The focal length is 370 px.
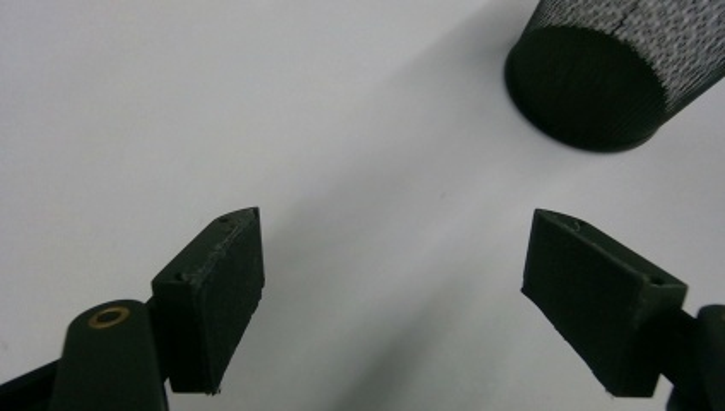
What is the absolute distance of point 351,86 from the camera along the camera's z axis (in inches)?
7.74

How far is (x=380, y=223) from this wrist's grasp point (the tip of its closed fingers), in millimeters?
51

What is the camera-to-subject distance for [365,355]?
14.3 centimetres

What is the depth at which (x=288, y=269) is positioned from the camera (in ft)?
0.509

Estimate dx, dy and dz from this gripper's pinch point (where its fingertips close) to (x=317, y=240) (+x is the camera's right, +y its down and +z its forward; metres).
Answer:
(-0.029, 0.008, 0.047)

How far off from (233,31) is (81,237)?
134 millimetres

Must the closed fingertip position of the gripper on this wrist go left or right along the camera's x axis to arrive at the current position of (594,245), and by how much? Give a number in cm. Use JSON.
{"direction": "right", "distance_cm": 3.8}

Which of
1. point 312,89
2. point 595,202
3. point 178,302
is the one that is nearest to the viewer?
point 178,302

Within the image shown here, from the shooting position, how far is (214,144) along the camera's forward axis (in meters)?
0.179

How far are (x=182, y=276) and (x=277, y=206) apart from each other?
0.328ft

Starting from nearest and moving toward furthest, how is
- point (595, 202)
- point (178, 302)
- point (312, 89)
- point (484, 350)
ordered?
point (178, 302) < point (484, 350) < point (595, 202) < point (312, 89)

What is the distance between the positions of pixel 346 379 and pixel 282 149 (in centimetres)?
10.5

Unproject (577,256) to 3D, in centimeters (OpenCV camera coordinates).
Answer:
(4.6, 1.1, 7.9)

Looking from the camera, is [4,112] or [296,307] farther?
[4,112]

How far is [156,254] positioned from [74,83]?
0.367 feet

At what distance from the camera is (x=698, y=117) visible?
0.196 meters

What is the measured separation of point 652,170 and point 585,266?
14.5 centimetres

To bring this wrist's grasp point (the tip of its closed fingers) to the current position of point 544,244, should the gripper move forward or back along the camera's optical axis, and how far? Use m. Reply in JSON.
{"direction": "back", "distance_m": 0.025}

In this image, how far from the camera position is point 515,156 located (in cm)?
18.1

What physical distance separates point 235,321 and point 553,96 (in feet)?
0.563

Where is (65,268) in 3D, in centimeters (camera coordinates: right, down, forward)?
(-12.3, 2.6, 15.2)

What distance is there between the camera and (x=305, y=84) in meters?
0.197

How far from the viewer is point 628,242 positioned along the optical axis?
0.165 metres

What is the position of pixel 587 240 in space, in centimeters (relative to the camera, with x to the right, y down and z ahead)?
(4.7, 0.7, 7.7)

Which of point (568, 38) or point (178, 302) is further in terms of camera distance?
point (568, 38)

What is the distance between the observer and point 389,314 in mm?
149

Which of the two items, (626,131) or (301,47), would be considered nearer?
(626,131)
